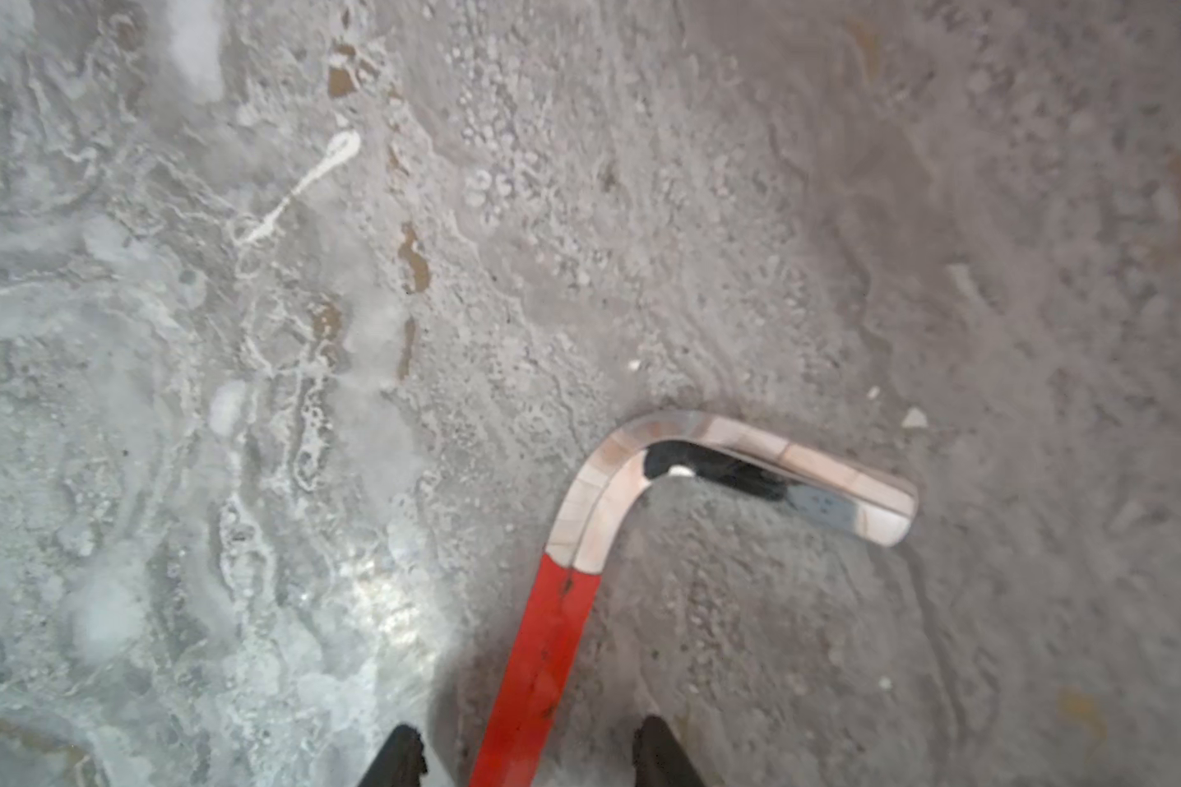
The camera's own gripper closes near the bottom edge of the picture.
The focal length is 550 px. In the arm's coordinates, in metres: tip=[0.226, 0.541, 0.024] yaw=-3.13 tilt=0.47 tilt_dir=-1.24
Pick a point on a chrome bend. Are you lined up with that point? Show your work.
Chrome bend: at (606, 480)
Where the gripper would land: (512, 743)
Offset right in the picture ≈ 0.017 m
Offset up in the picture ≈ 0.044 m
Picture right, in the arm's axes = (cos(yaw), sin(yaw)) = (cos(-3.13), sin(-3.13)) = (-1.000, -0.012)
Picture up, in the arm's axes = (-sin(yaw), cos(yaw)) = (0.012, -1.000)
Move = offset right · picture right + offset up · picture up = 0.017 · (-1.000, -0.012) + 0.044 · (0.012, -1.000) = (-0.016, -0.044) m
Target = tip + move = (0.226, 0.541) + (-0.016, -0.044) = (0.210, 0.497) m
Length of the move = √((-0.016)² + (-0.044)²) = 0.047 m
Lined up (within 0.02 m)? 0.047 ≥ 0.02, so no
